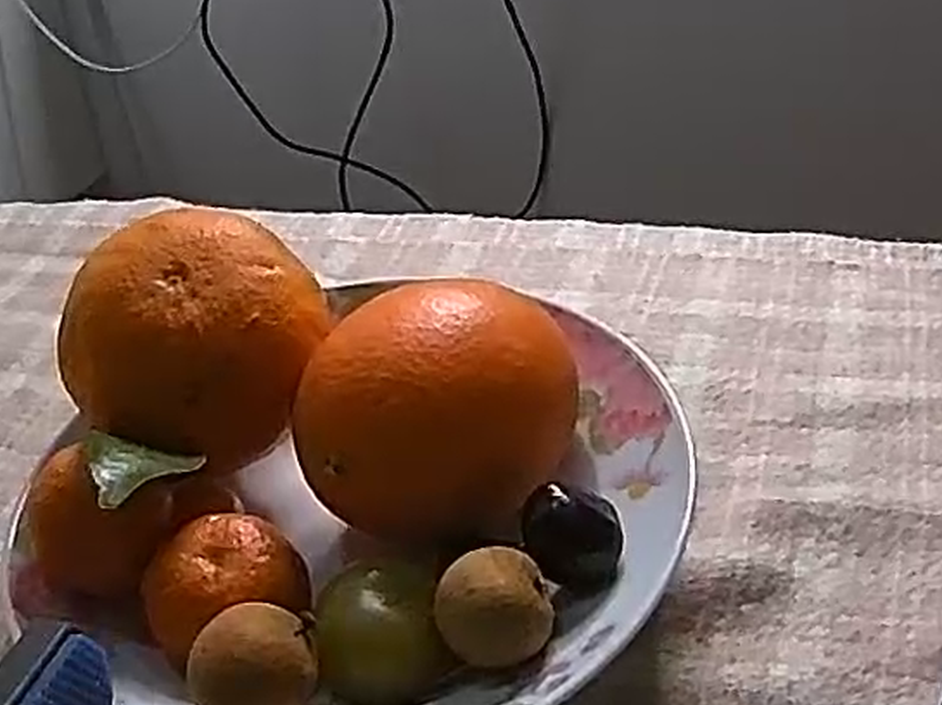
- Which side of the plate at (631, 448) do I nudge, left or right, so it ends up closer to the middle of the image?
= right
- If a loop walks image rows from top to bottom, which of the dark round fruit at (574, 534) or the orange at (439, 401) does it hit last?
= the dark round fruit
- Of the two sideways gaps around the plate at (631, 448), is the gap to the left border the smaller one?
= no
